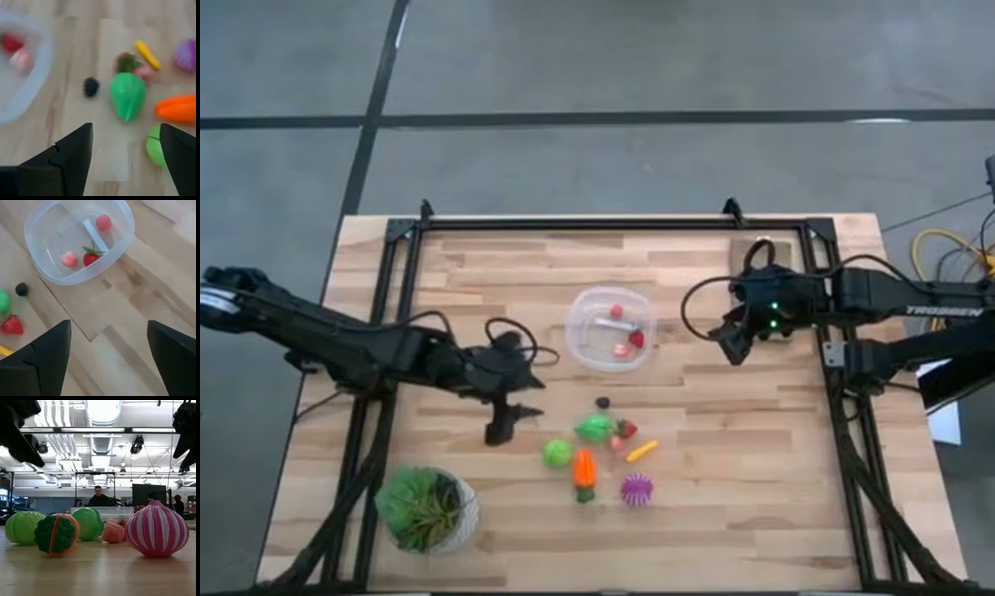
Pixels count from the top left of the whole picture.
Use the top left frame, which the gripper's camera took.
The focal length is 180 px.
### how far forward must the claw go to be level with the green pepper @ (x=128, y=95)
113 mm.

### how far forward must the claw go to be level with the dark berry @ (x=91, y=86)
141 mm.

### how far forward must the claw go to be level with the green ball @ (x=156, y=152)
73 mm.

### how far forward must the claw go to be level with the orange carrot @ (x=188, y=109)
112 mm.

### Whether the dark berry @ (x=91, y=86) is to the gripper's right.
No.

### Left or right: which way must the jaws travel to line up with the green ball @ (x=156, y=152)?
Right.

